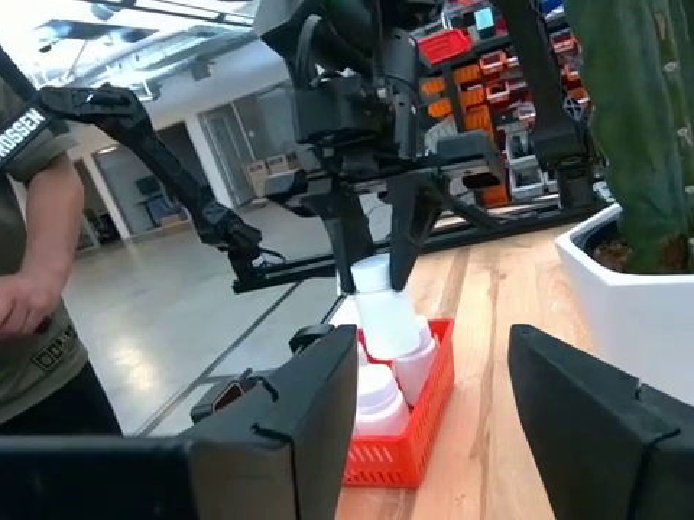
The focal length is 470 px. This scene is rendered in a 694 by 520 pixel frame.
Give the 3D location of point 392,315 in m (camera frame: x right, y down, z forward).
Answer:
(0.033, 0.040, 0.335)

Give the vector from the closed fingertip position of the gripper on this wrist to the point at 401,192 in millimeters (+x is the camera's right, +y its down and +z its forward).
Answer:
(19, -65, 214)

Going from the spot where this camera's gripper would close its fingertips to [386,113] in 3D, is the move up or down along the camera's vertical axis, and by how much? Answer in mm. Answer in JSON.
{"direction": "up", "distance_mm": 120}

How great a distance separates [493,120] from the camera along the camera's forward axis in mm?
2381

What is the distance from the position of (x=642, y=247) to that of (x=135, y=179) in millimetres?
5424

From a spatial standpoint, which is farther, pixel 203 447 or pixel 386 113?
pixel 386 113

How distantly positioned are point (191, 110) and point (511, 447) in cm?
518.7

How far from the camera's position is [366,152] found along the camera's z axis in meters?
0.335

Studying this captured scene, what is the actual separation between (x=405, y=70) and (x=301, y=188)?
121 mm

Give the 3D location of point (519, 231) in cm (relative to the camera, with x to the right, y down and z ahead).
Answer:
(27.3, -4.5, 71.9)

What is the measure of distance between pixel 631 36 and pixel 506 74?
2.344 meters

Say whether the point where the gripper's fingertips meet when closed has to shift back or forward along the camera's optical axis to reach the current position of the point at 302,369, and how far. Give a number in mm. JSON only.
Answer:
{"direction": "back", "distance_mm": 28}

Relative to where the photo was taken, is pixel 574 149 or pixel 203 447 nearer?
pixel 203 447

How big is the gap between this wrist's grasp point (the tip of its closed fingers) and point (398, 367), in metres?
0.248

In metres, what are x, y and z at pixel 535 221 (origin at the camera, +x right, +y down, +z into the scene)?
(0.293, -0.059, 0.703)

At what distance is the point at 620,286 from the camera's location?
208 millimetres

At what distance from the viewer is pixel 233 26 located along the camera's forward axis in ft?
15.283

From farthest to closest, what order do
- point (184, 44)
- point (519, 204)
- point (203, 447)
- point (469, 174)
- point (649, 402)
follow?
point (184, 44)
point (519, 204)
point (469, 174)
point (649, 402)
point (203, 447)

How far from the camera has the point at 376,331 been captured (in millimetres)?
339

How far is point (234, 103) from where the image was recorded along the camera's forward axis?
16.021ft

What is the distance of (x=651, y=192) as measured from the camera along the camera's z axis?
22.0cm

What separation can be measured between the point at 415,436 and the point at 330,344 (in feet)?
0.824

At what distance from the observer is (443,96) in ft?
7.915

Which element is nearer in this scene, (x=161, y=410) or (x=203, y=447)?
(x=203, y=447)

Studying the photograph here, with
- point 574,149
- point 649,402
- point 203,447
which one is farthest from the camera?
point 574,149

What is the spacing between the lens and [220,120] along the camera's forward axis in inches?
195.13

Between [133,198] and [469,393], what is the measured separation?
5307 millimetres
